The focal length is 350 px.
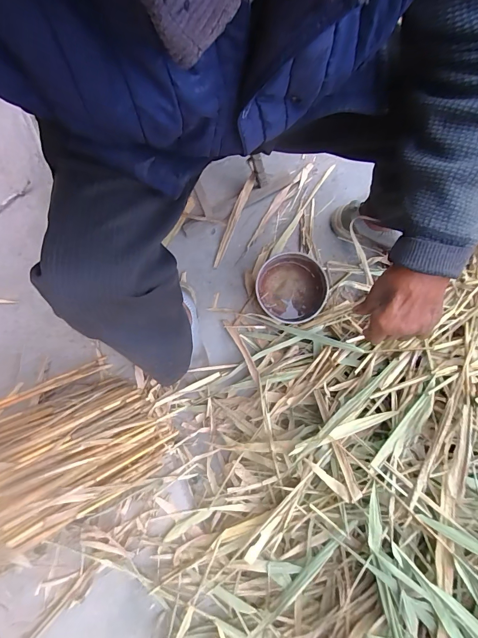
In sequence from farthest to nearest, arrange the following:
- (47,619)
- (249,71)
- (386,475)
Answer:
(47,619) → (386,475) → (249,71)

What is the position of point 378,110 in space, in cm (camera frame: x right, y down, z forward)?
(16.5, -24.7, 41.3)

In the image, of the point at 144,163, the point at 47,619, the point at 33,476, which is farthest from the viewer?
the point at 47,619

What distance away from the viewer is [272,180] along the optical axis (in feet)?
2.823

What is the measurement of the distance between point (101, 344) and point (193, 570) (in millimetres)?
514

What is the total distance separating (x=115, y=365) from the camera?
0.789 metres

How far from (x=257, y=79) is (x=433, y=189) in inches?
8.71

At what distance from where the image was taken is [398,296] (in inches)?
15.60

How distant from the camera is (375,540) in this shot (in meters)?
0.609

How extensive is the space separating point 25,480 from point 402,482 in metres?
0.636

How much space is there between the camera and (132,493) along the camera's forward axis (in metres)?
0.745

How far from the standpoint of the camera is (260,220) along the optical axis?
876mm

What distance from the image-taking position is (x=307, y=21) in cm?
19.8

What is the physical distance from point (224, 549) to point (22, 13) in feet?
2.749

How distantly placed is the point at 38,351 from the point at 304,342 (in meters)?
0.625

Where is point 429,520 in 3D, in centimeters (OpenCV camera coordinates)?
(33.7, 35.6, 61.6)

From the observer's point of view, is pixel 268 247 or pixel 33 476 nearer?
pixel 33 476

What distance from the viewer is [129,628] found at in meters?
0.722

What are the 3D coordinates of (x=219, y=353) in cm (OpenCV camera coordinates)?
(-4.7, 8.3, 83.3)

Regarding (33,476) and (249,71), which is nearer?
(249,71)

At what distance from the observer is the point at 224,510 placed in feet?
2.496

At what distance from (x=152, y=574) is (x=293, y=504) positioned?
325 mm

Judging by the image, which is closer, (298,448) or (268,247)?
(298,448)
